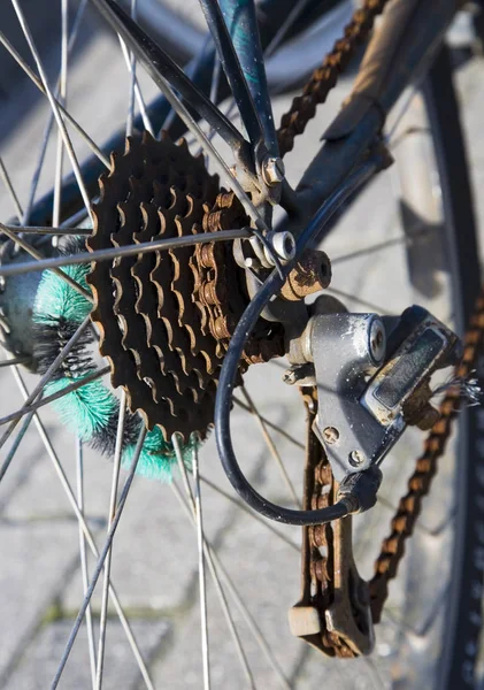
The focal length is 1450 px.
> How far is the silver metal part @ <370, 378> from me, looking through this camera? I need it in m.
0.50m.
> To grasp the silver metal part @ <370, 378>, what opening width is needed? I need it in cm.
5cm.
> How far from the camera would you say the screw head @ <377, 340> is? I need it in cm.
49cm.
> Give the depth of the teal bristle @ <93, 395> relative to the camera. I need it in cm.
52cm.
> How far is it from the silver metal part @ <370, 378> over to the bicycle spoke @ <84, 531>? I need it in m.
0.13m.
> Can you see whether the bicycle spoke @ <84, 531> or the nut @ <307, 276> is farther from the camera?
The bicycle spoke.
